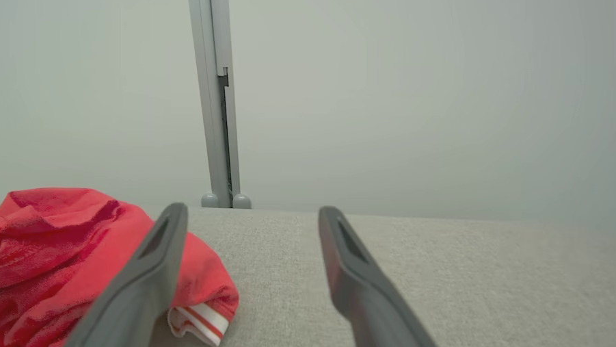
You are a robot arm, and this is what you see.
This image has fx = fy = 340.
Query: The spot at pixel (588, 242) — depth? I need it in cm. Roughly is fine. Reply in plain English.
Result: The depth of the spot at pixel (588, 242) is 37 centimeters.
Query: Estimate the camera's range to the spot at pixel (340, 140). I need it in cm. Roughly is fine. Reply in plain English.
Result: The range from the camera to the spot at pixel (340, 140) is 64 centimeters.
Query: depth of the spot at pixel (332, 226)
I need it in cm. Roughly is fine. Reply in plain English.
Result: The estimated depth of the spot at pixel (332, 226) from the camera is 10 centimeters.
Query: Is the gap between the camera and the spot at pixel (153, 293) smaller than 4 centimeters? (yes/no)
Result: no
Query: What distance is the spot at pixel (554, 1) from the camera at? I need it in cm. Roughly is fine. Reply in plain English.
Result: Along the camera's viewing axis, the spot at pixel (554, 1) is 55 centimeters out.
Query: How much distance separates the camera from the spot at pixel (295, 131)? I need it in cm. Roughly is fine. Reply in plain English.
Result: The distance from the camera to the spot at pixel (295, 131) is 64 centimeters.
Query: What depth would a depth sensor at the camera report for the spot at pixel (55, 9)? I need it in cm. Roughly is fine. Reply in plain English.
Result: The distance from the camera to the spot at pixel (55, 9) is 55 centimeters.
